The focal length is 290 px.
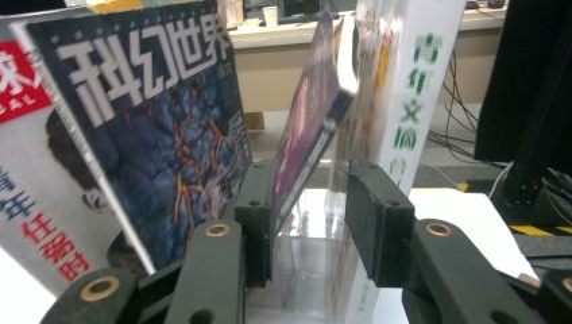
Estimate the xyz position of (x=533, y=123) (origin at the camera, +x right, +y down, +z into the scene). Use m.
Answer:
(0.925, -0.147, 1.088)

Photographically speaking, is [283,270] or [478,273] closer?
[478,273]

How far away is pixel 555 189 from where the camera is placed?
1.192m

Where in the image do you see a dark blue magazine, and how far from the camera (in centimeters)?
(155, 127), 20.2 centimeters

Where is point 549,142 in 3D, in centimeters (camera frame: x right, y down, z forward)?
(98.9, -7.7, 109.2)

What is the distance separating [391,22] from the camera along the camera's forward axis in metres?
0.120

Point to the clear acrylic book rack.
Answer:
(306, 269)

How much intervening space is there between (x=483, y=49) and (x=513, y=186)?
1.997ft

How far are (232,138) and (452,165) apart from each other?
155.9 centimetres

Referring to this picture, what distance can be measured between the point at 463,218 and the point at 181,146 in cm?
33.7

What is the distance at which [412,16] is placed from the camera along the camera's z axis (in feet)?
0.315

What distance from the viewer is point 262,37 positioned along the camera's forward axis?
4.483 feet

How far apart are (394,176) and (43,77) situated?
0.167m

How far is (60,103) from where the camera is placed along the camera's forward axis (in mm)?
143

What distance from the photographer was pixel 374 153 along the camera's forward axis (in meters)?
0.126

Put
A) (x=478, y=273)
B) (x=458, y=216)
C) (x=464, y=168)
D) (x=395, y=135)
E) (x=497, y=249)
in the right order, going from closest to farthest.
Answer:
(x=478, y=273)
(x=395, y=135)
(x=497, y=249)
(x=458, y=216)
(x=464, y=168)

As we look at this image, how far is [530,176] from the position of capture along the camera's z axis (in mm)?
1172

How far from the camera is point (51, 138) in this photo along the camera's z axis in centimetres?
22.4

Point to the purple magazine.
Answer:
[306, 127]

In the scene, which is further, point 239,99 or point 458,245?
point 239,99
